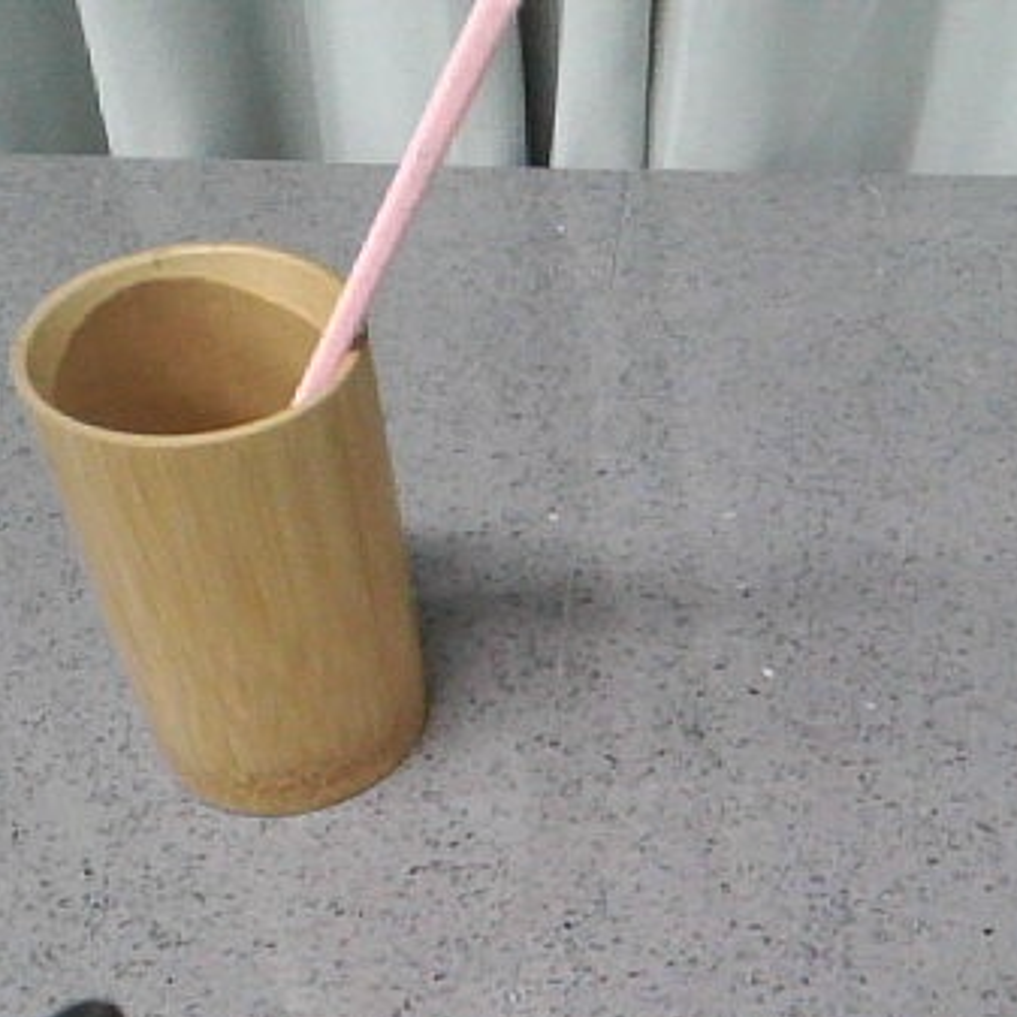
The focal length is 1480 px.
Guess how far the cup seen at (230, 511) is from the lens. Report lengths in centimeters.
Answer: ~32.6 cm.
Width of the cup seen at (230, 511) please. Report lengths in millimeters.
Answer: ~74 mm.
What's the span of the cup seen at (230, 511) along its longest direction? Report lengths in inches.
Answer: ~5.8 in.
